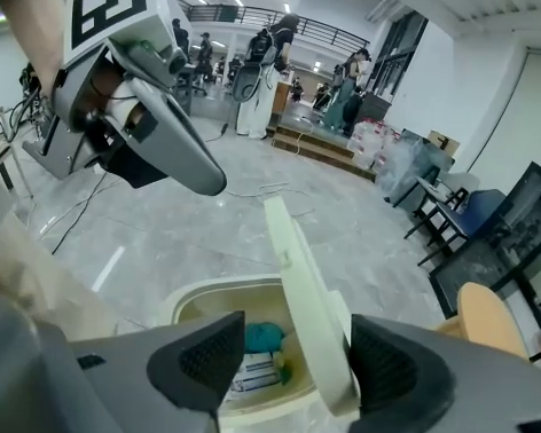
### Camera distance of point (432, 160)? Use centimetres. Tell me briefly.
The estimated depth of point (432, 160) from the camera is 129.3 cm.

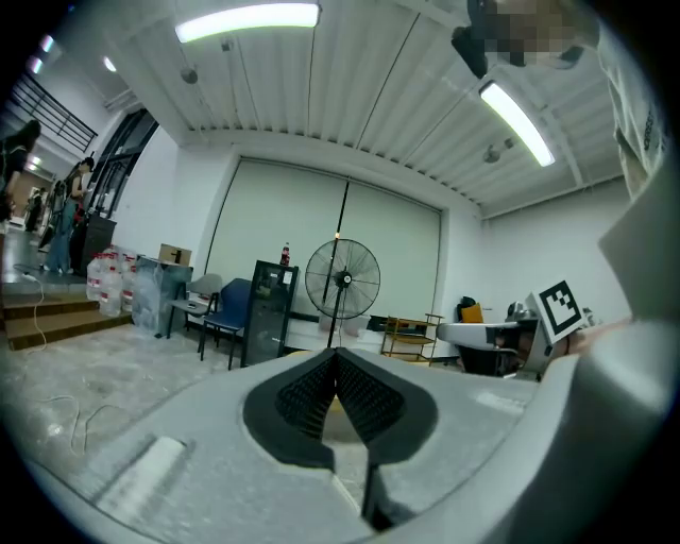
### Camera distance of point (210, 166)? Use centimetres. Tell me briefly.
The estimated depth of point (210, 166) from the camera is 174.9 cm.

